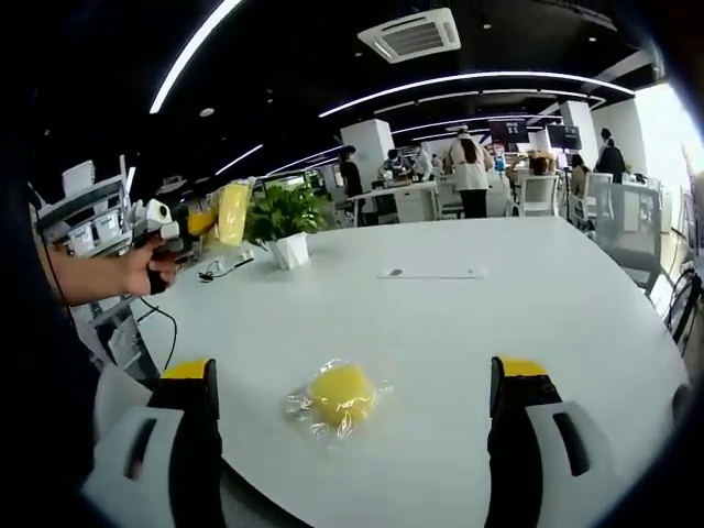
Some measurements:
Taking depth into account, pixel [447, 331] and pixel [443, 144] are 6.54 meters apart.
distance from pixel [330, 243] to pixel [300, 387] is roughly 0.88 meters
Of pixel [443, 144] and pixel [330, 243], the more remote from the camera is pixel [443, 144].
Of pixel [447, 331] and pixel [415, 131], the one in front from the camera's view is pixel [447, 331].
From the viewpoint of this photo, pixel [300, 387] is 0.32 meters away.
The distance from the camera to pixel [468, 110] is 4.53 meters.
